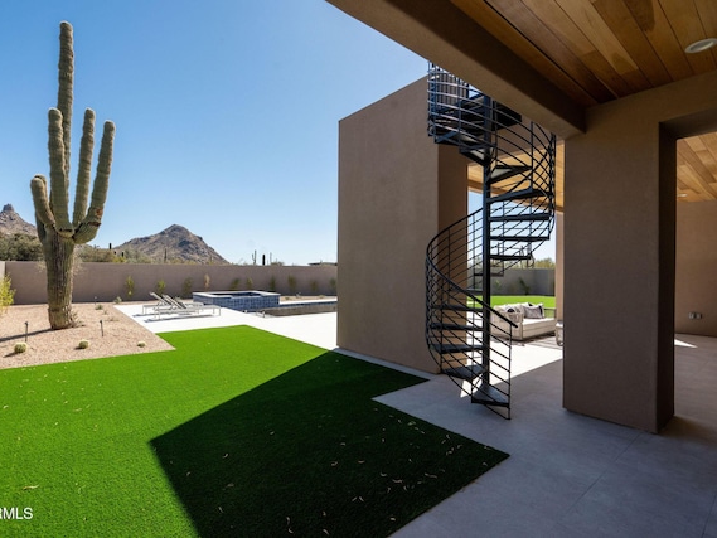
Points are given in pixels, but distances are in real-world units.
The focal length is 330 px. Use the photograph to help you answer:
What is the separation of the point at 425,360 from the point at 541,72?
3.77 m

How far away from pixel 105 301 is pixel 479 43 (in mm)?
15890

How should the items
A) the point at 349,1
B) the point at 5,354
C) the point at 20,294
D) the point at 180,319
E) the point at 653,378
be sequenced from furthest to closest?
the point at 20,294, the point at 180,319, the point at 5,354, the point at 653,378, the point at 349,1

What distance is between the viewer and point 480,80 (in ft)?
7.65

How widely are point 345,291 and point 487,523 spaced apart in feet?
15.4

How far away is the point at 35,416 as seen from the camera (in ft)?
10.2

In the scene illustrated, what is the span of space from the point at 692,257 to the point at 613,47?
8134mm

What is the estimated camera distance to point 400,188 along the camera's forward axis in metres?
5.41

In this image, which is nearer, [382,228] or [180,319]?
[382,228]

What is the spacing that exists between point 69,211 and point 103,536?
773 centimetres

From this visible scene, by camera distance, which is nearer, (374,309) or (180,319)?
(374,309)

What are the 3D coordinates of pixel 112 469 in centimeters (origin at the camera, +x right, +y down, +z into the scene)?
(-177, 144, 231)

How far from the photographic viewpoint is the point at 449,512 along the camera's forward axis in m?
2.01

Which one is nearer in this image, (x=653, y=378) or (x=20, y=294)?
(x=653, y=378)

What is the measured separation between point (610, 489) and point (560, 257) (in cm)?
869

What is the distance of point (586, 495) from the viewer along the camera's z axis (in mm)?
2200

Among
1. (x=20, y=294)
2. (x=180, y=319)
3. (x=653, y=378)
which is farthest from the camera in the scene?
(x=20, y=294)

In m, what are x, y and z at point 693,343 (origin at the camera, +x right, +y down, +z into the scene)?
(6.83, 1.52, 7.07)

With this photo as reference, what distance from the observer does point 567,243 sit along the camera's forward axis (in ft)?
11.9

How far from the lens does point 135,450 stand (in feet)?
8.46

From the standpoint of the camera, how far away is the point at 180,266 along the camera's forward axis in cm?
1479

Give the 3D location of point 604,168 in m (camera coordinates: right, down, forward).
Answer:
(2.44, -1.00, 3.41)

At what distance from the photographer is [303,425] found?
314 centimetres
